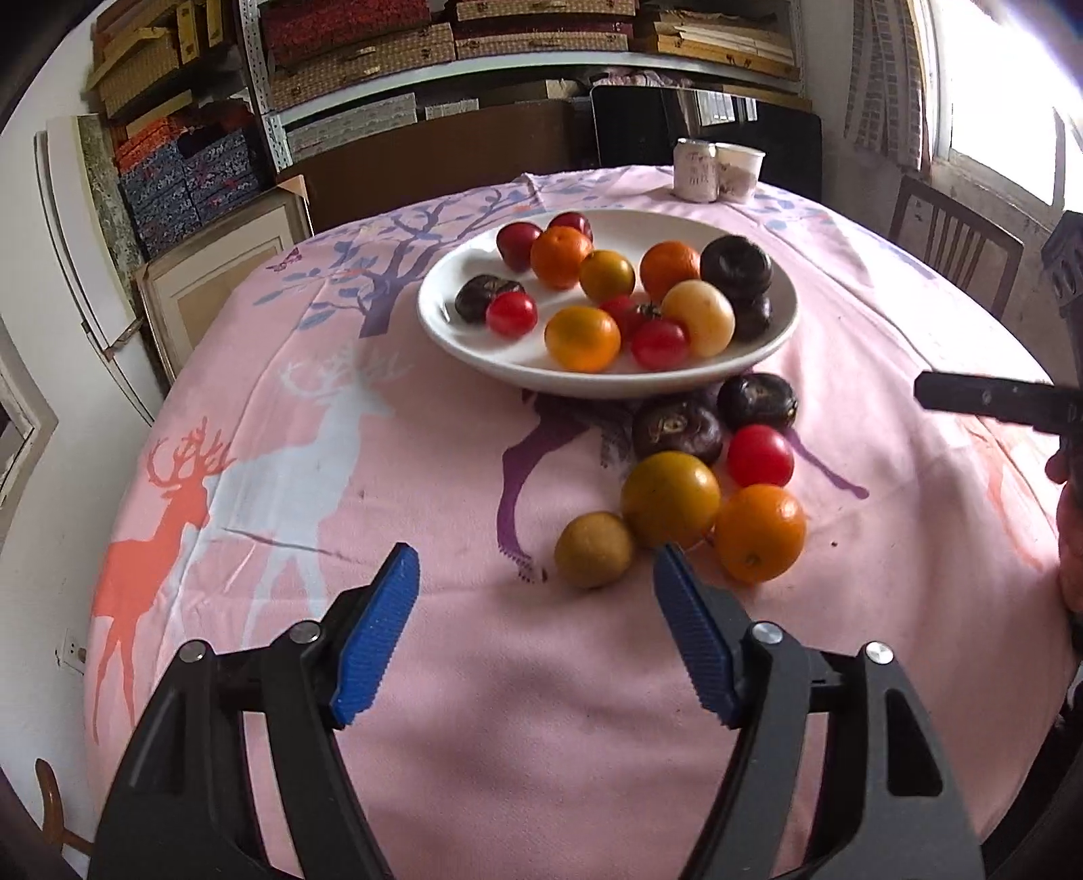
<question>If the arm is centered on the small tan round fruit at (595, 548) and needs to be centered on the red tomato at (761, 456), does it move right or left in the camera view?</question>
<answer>right</answer>
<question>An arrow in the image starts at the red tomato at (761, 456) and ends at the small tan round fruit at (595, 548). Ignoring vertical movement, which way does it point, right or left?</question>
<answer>left</answer>
